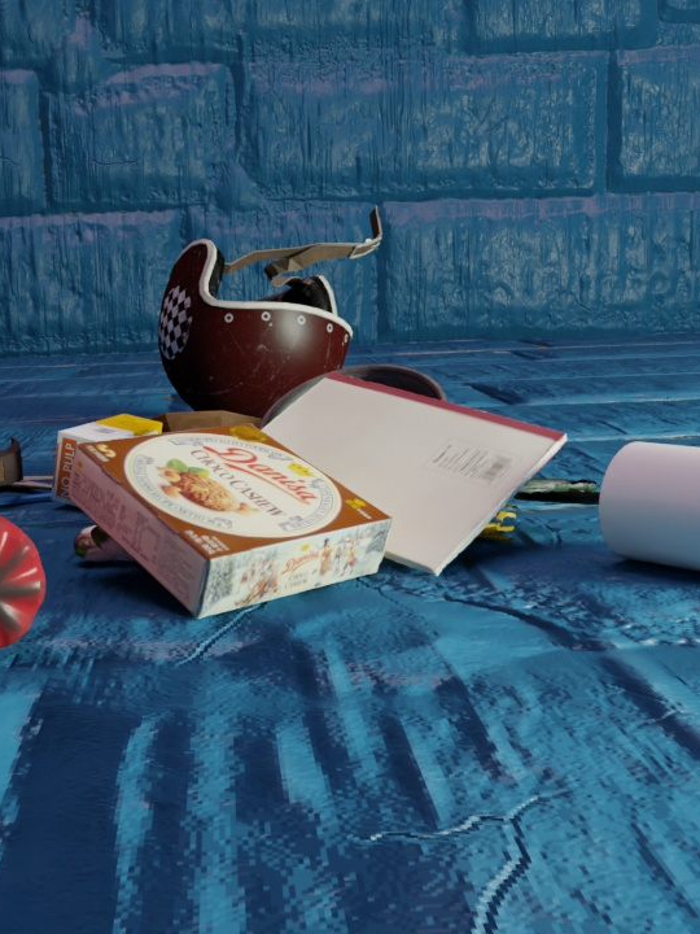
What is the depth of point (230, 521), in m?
0.714
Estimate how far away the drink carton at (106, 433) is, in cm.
101.4
